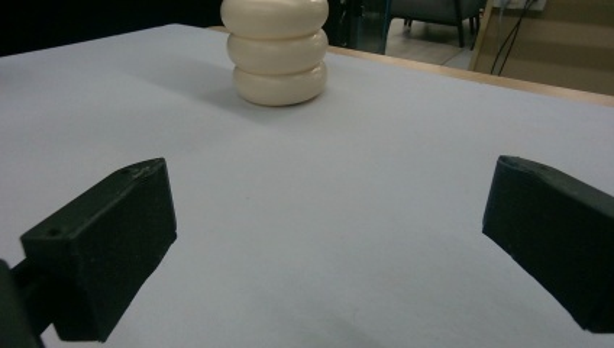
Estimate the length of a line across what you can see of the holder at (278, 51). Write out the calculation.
Physical span ≈ 9.5 cm
Edges: (228, 52), (325, 52)
Span in the image = 325 - 228 = 97 px
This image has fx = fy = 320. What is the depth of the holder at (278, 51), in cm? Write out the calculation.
Distance from the camera = focal length · physical span / span in the image = 320 · 9.5 / 97 = 31.3 cm
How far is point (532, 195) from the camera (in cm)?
7.8
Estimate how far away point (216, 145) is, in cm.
26.6
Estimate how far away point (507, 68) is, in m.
1.300
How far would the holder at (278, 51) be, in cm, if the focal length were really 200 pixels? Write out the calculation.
Distance from the camera = focal length · physical span / span in the image = 200 · 9.5 / 97 = 19.6 cm
